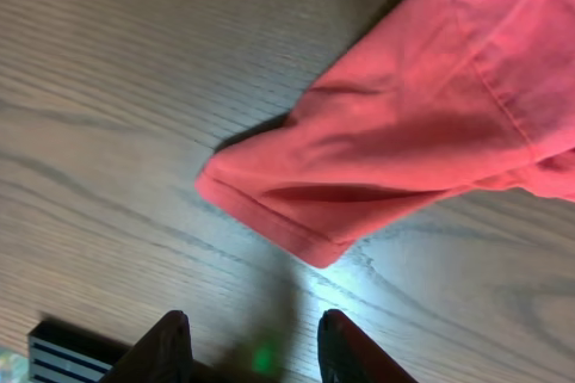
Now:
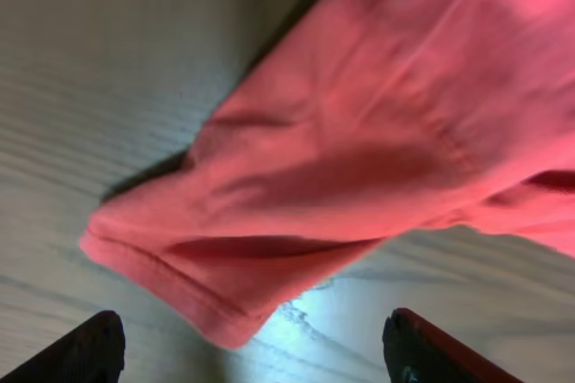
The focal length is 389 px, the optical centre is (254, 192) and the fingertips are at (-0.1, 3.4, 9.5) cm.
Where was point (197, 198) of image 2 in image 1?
[296, 149]
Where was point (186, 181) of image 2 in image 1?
[290, 135]
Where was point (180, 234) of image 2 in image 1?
[279, 179]
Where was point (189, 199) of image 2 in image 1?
[290, 150]
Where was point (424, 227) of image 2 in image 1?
[484, 187]
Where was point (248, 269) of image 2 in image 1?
[333, 209]
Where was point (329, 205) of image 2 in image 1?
[405, 159]
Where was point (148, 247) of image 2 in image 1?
[248, 191]
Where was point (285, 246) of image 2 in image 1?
[365, 192]
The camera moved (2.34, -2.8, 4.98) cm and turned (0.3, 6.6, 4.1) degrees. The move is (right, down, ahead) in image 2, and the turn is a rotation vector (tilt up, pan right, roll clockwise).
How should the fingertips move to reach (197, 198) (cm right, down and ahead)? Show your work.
Match in image 1: (296, 149)
Lens distortion: small
Without the rotation = (296, 149) rotated by (-0.3, -6.6, -4.1) degrees = (248, 150)
Disparity in x = 248 - 197 = 51 px
Pixels from centre = 248 - 254 = -6 px
Depth = (focal length × move right - pixels from centre × move ahead) / disparity = (389 × 2.34 - (-6) × 4.98) / 51 = (910.26 - (-29.88)) / 51 = 940.14 / 51 = 18.4 cm
Right of the camera = (x - centre x) × depth / focal length = (197 - 254) × 18.4 / 389 = -2.7 cm
Down from the camera = (y - centre y) × depth / focal length = (198 - 192) × 18.4 / 389 = 0.3 cm
From the fingertips = (right, down, depth) - fingertips = (-2.7, 0.3, 18.4) - (-0.1, 3.4, 9.5) = (-2.6, -3.1, 8.9) cm
Between the fingers? no
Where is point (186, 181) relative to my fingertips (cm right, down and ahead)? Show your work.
Match in image 1: (290, 135)
Lens distortion: small
Without the rotation = (290, 135) rotated by (-0.3, -6.6, -4.1) degrees = (241, 136)
Disparity in x = 241 - 186 = 55 px
Pixels from centre = 241 - 254 = -13 px
Depth = (focal length × move right - pixels from centre × move ahead) / disparity = (389 × 2.34 - (-13) × 4.98) / 55 = (910.26 - (-64.74)) / 55 = 975 / 55 = 17.7 cm
Right of the camera = (x - centre x) × depth / focal length = (186 - 254) × 17.7 / 389 = -3.1 cm
Down from the camera = (y - centre y) × depth / focal length = (181 - 192) × 17.7 / 389 = -0.5 cm
From the fingertips = (right, down, depth) - fingertips = (-3.1, -0.5, 17.7) - (-0.1, 3.4, 9.5) = (-3.0, -3.9, 8.2) cm
Between the fingers? no
